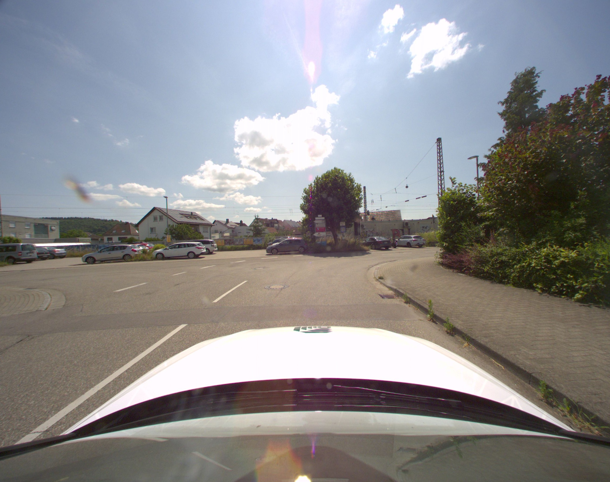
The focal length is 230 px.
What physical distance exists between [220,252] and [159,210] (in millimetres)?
35995

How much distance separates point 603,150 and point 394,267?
743 cm

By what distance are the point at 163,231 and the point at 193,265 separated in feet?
148

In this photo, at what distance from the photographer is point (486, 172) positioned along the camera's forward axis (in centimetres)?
736

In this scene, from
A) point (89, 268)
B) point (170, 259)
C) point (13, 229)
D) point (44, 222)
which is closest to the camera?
point (89, 268)

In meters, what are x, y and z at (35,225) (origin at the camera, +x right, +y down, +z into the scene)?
(-79.99, -4.00, 66.64)

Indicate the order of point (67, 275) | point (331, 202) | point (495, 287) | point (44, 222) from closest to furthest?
point (495, 287), point (67, 275), point (331, 202), point (44, 222)

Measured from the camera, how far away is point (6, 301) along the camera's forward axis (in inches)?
284

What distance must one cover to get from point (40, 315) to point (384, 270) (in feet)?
36.9

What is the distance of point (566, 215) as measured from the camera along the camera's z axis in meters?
5.40

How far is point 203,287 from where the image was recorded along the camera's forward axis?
8050 millimetres

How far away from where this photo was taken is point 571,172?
5.72 meters

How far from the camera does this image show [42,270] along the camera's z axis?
16818 mm

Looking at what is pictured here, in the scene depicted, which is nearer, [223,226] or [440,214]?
[440,214]

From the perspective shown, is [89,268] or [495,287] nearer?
[495,287]

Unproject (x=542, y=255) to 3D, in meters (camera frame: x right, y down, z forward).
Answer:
(5.24, 0.36, 5.14)

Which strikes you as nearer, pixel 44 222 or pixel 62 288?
pixel 62 288

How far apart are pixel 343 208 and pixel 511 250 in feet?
57.9

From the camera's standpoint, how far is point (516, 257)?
5669 millimetres

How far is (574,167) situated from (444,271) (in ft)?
15.1

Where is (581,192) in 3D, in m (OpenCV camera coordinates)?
(6.79, -1.15, 5.69)

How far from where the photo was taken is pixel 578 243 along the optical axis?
15.6 feet

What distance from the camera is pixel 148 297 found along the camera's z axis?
714 cm
